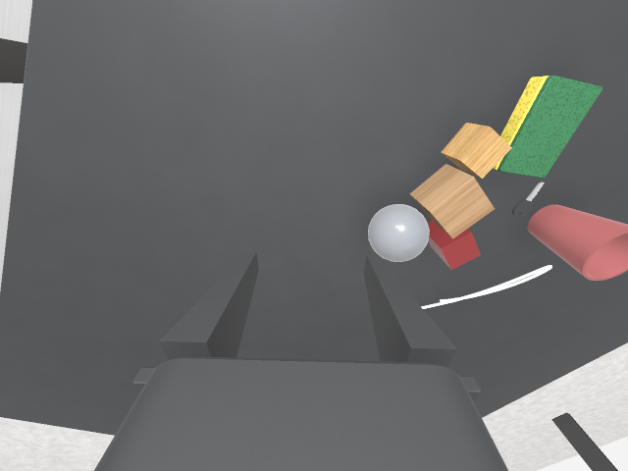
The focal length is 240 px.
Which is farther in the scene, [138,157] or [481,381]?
[481,381]

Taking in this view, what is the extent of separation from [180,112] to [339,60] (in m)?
0.157

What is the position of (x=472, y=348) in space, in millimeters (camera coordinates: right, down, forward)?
(309, 221, 468)

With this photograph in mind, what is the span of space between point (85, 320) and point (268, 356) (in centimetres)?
28.4

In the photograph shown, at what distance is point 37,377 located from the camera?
41.7cm

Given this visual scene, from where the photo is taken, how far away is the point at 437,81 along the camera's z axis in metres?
0.232

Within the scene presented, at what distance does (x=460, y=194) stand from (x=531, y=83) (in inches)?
4.90

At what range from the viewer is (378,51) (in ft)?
0.711

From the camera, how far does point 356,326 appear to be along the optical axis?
1.341 feet

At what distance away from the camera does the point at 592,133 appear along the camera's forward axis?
26.9 cm

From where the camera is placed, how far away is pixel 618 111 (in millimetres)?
258

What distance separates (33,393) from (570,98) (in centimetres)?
89.1

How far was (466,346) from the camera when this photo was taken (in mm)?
463

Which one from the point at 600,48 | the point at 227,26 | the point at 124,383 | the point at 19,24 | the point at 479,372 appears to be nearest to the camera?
the point at 227,26

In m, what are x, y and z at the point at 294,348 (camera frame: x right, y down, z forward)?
(-0.034, 0.202, 0.428)

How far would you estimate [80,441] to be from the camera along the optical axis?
1798 millimetres

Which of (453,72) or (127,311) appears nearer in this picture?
(453,72)
